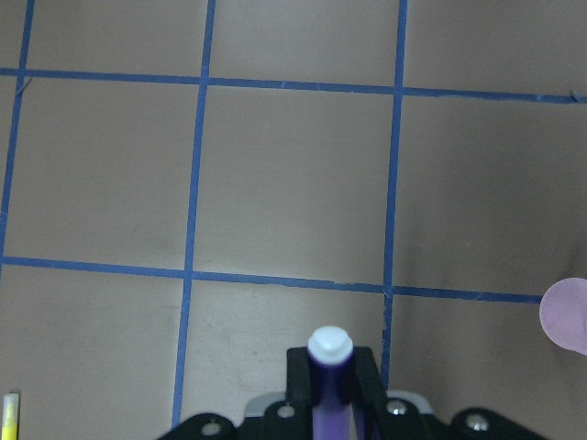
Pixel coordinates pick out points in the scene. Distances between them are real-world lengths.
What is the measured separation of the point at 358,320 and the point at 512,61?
0.363 metres

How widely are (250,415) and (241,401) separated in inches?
16.67

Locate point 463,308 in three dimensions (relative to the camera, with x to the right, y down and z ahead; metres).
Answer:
(0.195, 0.101, 0.496)

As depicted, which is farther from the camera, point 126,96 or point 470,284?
point 126,96

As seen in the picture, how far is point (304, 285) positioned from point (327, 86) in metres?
0.245

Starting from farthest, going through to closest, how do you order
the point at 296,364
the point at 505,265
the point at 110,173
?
the point at 110,173
the point at 505,265
the point at 296,364

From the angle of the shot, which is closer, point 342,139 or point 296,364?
point 296,364

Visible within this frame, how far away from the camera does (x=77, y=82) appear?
21.37 inches

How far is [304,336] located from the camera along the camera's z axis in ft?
1.652

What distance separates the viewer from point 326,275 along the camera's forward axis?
508mm

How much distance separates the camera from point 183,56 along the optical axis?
53.7 cm

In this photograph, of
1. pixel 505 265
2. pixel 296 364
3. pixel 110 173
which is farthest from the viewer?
pixel 110 173

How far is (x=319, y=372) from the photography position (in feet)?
0.466

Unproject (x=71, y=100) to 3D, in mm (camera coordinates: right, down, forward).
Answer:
(-286, -155, 541)

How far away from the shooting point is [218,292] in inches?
20.20

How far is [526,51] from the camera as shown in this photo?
1.687 ft

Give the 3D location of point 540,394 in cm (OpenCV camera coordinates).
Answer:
(27.9, 19.8, 48.4)

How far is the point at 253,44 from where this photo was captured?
1.752 feet

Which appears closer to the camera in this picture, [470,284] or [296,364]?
[296,364]

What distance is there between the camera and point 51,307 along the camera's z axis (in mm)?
523

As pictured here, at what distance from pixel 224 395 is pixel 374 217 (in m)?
0.277

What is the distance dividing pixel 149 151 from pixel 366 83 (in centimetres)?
28.1

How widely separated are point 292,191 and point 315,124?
3.44 inches
